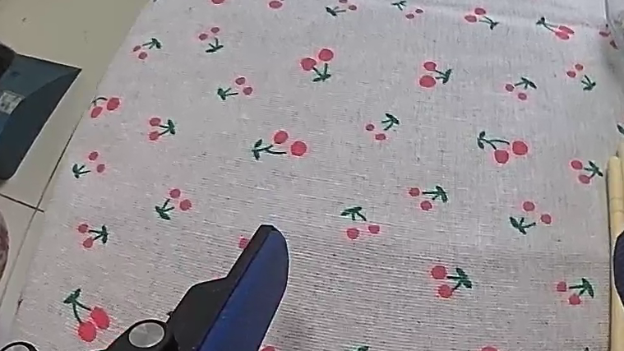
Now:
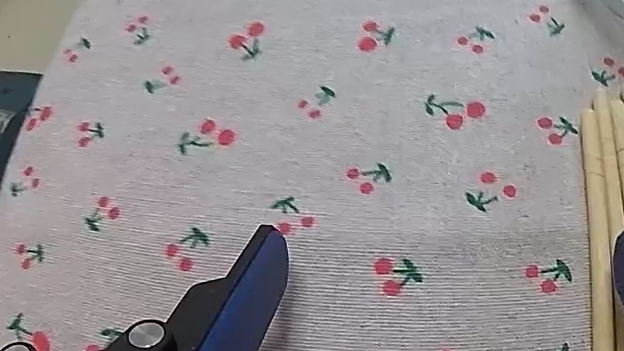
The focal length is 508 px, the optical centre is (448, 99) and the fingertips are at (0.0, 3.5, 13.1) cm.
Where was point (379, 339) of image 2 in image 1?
[433, 334]
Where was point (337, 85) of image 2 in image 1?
[400, 113]
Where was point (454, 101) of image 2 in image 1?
[501, 139]
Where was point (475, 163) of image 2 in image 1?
[518, 193]
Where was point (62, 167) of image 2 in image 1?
[131, 156]
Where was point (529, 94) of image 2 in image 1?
[565, 140]
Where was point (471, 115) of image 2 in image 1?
[515, 152]
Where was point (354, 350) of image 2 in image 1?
[411, 342]
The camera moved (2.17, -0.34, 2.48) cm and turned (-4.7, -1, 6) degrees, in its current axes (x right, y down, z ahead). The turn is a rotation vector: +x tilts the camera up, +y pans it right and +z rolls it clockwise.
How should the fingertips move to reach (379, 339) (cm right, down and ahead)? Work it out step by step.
Same point in image 1: (433, 334)
Lens distortion: large, but it mostly cancels out here
With the camera's turn undone = (433, 334) rotated by (4.7, 1, -6) degrees = (464, 285)
Shift in x = 464 - 379 = 85 px
Pixels from centre = 464 - 448 = 16 px
Depth = (focal length * move right - pixels from centre * move ahead) / shift = (508 * 2.17 - 16 * 2.48) / 85 = (1102.36 - 39.68) / 85 = 1062.68 / 85 = 12.5 cm
Right of the camera: about -1.8 cm
Down from the camera: about 6.5 cm
Offset = (right, down, depth) - fingertips = (-1.8, 6.5, 12.5) - (0.0, 3.5, 13.1) = (-1.8, 3.0, -0.6) cm
Between the fingers? no
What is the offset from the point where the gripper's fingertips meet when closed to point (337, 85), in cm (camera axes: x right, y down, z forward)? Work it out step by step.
Same point in image 1: (400, 113)
Lens distortion: small
With the camera's turn undone = (400, 113) rotated by (4.7, 1, -6) degrees = (408, 76)
Shift in x = 408 - 337 = 71 px
Pixels from centre = 408 - 448 = -40 px
Depth = (focal length * move right - pixels from centre * move ahead) / shift = (508 * 2.17 - (-40) * 2.48) / 71 = (1102.36 - (-99.2)) / 71 = 1201.56 / 71 = 16.9 cm
Right of the camera = (x - centre x) * depth / focal length = (337 - 448) * 16.9 / 508 = -3.7 cm
Down from the camera = (y - centre y) * depth / focal length = (85 - 99) * 16.9 / 508 = -0.5 cm
Offset = (right, down, depth) - fingertips = (-3.7, -0.5, 16.9) - (0.0, 3.5, 13.1) = (-3.7, -4.0, 3.8) cm
Between the fingers? no
